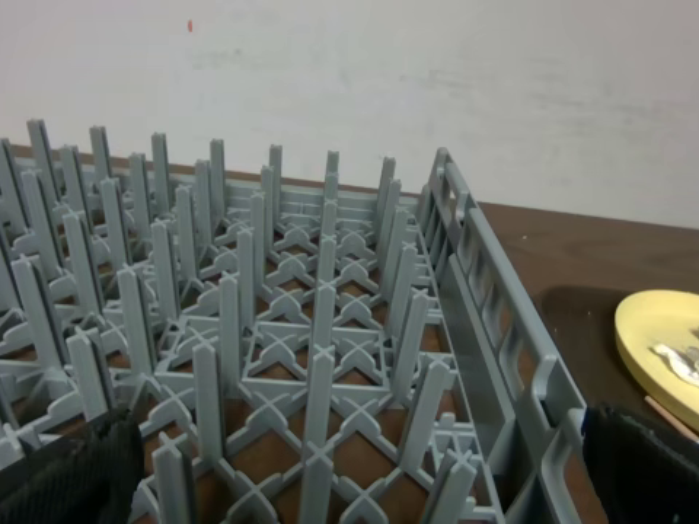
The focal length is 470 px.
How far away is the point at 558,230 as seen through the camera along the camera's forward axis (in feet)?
1.874

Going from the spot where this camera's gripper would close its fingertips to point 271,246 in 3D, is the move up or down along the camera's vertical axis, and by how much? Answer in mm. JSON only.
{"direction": "up", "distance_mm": 49}

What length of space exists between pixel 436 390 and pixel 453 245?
18.1 centimetres

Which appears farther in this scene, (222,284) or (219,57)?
(219,57)

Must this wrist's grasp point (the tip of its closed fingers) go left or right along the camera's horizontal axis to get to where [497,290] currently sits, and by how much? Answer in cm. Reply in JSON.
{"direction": "right", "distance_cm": 9.3}

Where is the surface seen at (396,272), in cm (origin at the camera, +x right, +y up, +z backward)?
(3.2, -0.8, -32.4)

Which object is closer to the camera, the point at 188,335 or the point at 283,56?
the point at 188,335

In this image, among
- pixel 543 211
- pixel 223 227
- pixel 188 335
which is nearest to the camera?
pixel 188 335

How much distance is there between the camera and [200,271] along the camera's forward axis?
40.0 cm

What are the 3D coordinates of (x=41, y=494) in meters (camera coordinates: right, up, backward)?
(-0.043, -0.033, -0.066)

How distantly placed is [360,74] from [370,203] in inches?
6.30

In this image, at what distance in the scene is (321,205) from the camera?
0.503m

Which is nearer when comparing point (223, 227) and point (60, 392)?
point (60, 392)

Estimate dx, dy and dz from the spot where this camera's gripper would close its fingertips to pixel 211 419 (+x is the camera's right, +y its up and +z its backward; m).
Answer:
(-0.070, -0.045, -0.142)

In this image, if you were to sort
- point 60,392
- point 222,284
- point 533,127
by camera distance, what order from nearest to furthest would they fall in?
1. point 222,284
2. point 60,392
3. point 533,127

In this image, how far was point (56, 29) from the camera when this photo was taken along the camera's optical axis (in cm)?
53.8

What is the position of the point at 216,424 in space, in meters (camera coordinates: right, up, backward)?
(-0.067, -0.082, -0.239)

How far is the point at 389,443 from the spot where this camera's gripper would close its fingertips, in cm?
19.7

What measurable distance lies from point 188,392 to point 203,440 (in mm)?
43

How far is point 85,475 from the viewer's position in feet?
0.251

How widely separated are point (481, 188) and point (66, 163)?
1.522 ft

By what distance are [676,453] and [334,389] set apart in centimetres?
25.1

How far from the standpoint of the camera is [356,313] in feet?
1.230

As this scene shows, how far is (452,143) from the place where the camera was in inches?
23.06

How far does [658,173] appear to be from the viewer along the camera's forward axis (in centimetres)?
59.3

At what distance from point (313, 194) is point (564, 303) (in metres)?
0.270

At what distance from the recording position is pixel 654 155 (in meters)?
0.580
